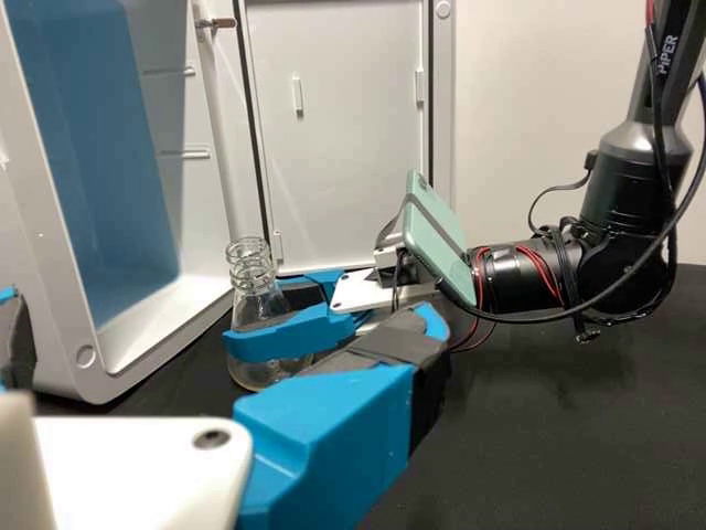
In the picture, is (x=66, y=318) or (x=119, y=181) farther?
(x=119, y=181)

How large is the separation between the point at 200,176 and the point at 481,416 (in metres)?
0.400

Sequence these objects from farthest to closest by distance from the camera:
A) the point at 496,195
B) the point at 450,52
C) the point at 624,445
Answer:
the point at 496,195, the point at 450,52, the point at 624,445

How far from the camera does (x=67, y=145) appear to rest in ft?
2.008

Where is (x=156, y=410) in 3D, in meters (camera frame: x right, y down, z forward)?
(-0.168, 0.124, 0.429)

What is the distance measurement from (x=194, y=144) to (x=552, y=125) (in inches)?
18.08

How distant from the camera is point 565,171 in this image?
2.229ft

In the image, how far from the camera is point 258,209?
592mm

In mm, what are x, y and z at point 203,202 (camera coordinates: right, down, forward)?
(-174, -76, 587)

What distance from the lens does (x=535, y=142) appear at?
67.7cm

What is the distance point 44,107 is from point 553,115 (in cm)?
62.9

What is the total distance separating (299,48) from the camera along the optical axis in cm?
53.6

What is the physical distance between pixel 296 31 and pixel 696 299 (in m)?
0.527

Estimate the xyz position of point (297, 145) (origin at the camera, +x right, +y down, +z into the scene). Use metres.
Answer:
(-0.062, -0.141, 0.571)

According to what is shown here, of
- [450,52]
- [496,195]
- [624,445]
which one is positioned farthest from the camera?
[496,195]

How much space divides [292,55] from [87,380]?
14.91 inches

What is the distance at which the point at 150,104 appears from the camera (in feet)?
1.838

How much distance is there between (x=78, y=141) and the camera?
61.1cm

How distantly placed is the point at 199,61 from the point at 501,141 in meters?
0.405

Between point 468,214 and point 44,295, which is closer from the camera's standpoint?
point 44,295

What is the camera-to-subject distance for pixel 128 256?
63.7cm

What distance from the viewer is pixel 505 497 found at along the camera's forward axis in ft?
1.050

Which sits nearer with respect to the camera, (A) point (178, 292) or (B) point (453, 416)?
(B) point (453, 416)
